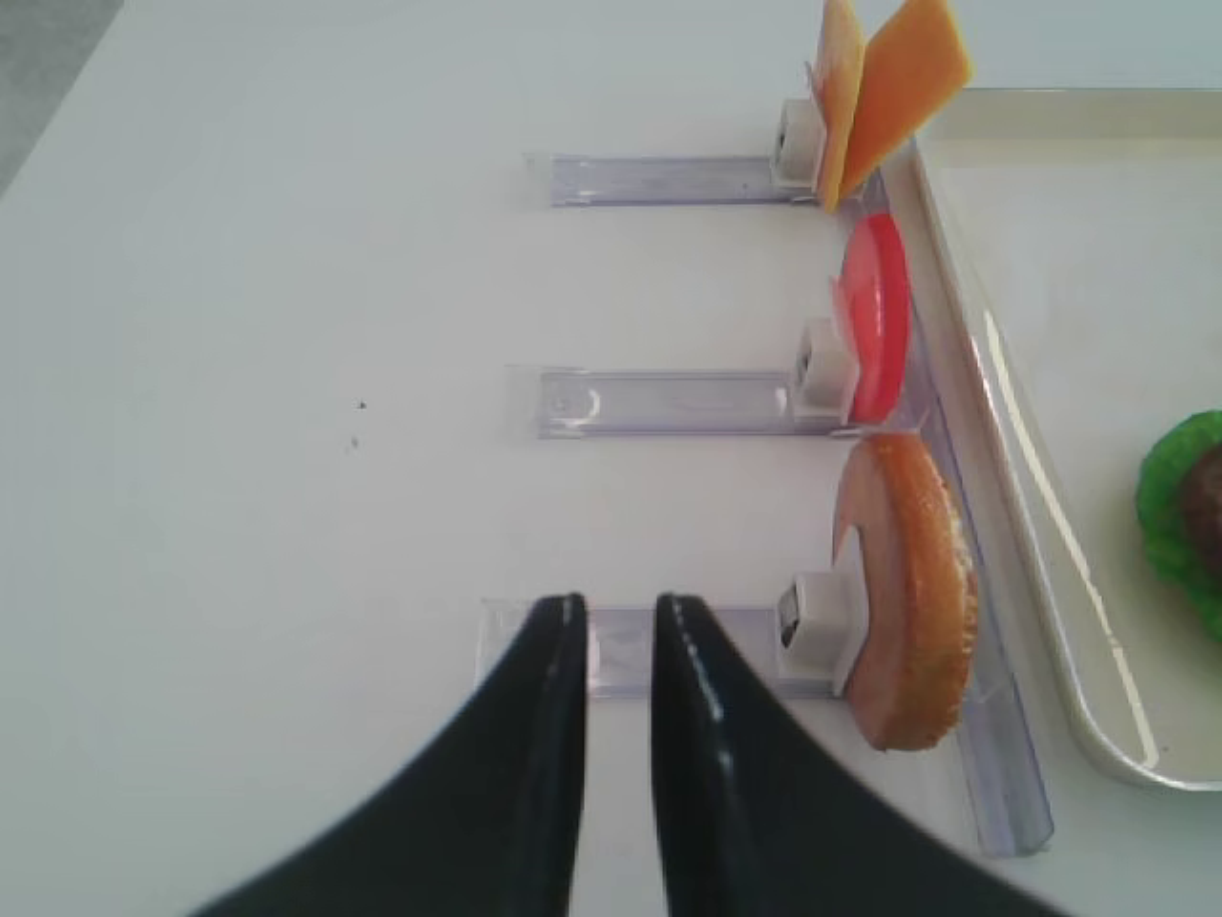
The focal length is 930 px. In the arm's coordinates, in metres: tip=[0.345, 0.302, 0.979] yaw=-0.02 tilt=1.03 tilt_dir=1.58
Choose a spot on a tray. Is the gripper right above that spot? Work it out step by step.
Tray: at (1075, 199)
Where the gripper would land: (647, 910)
Error right in the image ~ 0.204 m
Error up in the image ~ 0.286 m
Image right, in the arm's axes = (cos(yaw), sin(yaw)) = (cos(-0.02), sin(-0.02)) = (1.000, -0.020)
Image up, in the arm's axes = (-sin(yaw), cos(yaw)) = (0.020, 1.000)
Move = error right * image right + error up * image up = 0.204 * (1.000, -0.020) + 0.286 * (0.020, 1.000) = (0.210, 0.282) m
New position = tip + move = (0.345, 0.302) + (0.210, 0.282) = (0.555, 0.584) m
Distance to move = sqrt(0.210**2 + 0.282**2) = 0.352 m
Lined up (within 0.02 m)? 0.352 >= 0.02, so no
